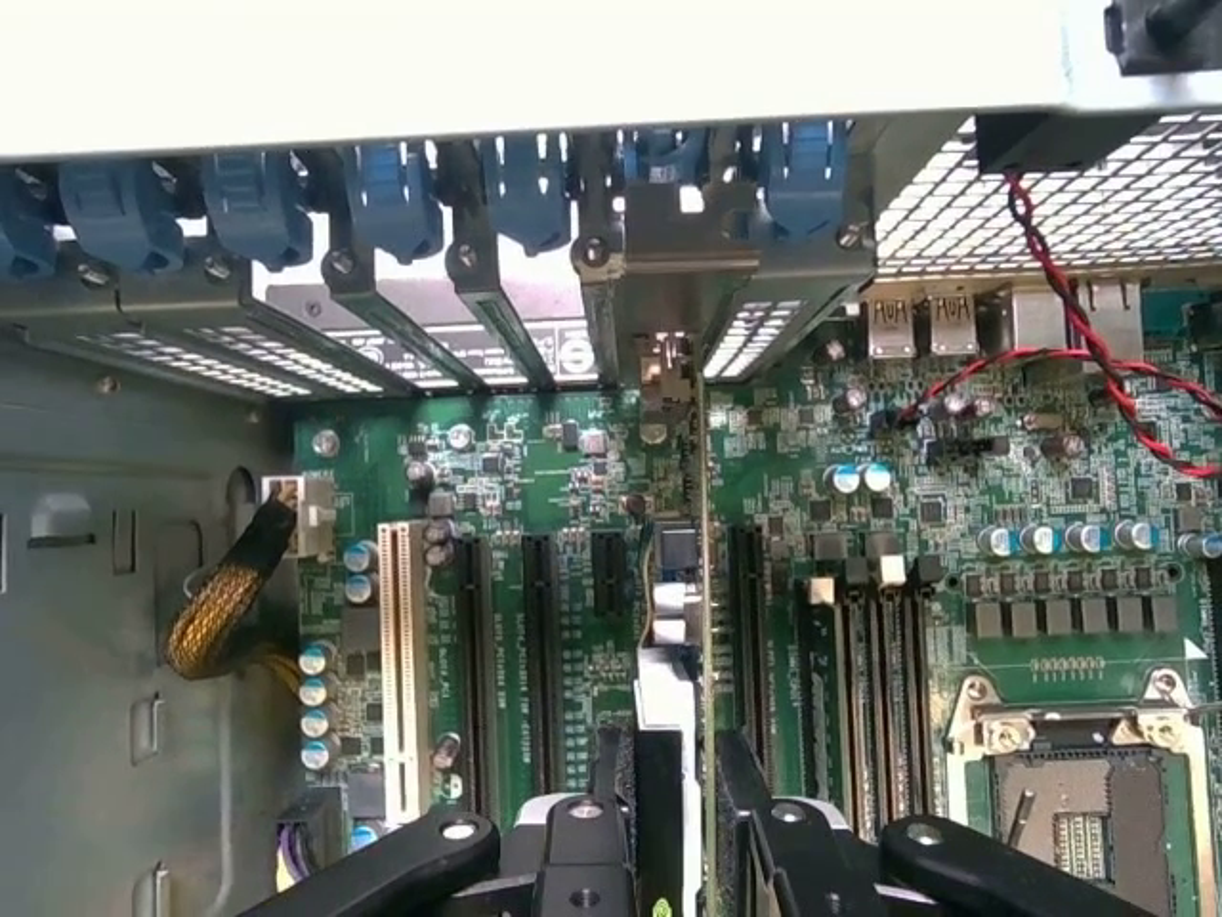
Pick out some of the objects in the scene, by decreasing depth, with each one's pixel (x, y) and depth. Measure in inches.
green computer motherboard: [993, 612]; 8.7 in
blue plastic clip: [652, 155]; 4.5 in
blue plastic clip: [527, 205]; 4.3 in
blue plastic clip: [394, 207]; 4.3 in
blue plastic clip: [254, 201]; 4.3 in
blue plastic clip: [121, 213]; 4.2 in
blue plastic clip: [802, 165]; 4.1 in

